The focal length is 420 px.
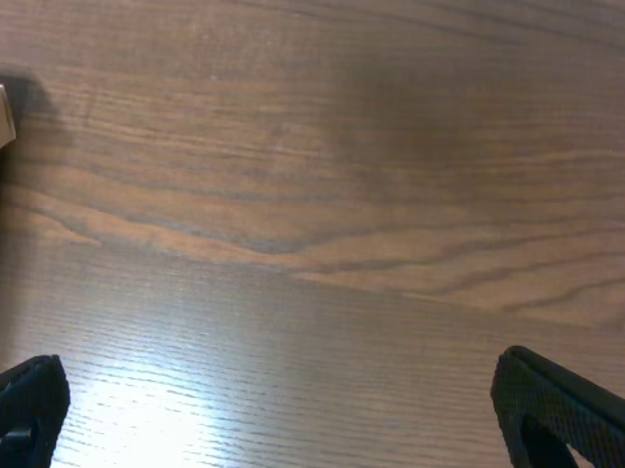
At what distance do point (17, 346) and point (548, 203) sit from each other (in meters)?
0.386

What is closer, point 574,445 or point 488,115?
point 574,445

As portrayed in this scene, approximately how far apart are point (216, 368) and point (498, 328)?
192 mm

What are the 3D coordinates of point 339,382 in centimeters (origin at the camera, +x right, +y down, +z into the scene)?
(1.7, 10.1, 28.8)

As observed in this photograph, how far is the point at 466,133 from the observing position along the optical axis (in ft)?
1.002

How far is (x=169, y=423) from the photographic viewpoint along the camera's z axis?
28.2 cm

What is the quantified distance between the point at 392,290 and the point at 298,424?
0.363 feet

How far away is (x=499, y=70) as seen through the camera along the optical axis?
1.016ft

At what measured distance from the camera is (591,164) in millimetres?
307

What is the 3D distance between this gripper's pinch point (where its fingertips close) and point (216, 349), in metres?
0.206

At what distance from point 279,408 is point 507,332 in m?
0.162

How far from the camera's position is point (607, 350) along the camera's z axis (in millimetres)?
297

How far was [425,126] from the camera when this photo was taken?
305mm

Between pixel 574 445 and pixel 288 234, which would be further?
pixel 288 234

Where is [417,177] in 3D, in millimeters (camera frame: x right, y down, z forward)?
(72, -40, 302)

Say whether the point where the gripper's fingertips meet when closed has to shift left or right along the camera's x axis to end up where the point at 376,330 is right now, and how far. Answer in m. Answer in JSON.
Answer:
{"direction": "right", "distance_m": 0.052}

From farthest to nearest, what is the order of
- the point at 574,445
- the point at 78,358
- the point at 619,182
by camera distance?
the point at 619,182 → the point at 78,358 → the point at 574,445

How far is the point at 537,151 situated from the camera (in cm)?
30.6

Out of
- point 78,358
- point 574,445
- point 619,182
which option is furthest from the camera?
point 619,182

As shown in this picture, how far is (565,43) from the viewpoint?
313mm

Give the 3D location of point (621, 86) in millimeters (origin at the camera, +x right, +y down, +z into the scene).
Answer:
(214, -103, 312)

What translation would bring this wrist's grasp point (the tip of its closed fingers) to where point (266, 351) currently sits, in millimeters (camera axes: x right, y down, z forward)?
(-23, 46, 194)

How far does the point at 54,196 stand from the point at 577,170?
0.370 metres

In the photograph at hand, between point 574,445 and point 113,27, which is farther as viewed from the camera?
point 113,27

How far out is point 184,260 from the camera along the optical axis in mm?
291

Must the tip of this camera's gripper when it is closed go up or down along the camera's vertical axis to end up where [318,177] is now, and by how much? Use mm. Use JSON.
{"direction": "up", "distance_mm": 74}

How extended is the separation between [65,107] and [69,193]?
65 millimetres
